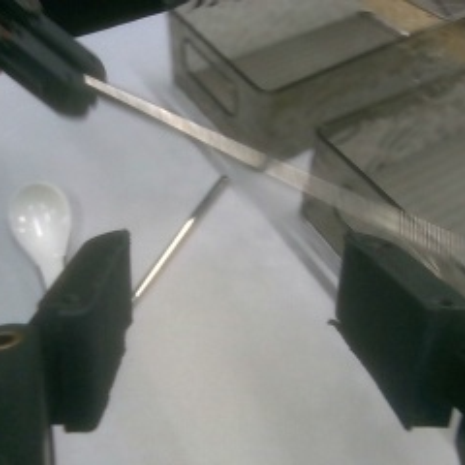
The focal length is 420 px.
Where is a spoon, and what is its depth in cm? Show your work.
Position in the image: (39, 206)
Endpoints: (22, 245), (70, 216)
Size in the image = √((70 - 22)² + (245 - 216)²) = 56 px
Actual size ≈ 3.8 cm
Depth = focal length × actual size / size in the image = 420 × 3.8 / 56 = 28.5 cm
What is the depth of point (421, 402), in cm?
7.2
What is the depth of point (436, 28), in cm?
32.0
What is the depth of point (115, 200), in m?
0.33
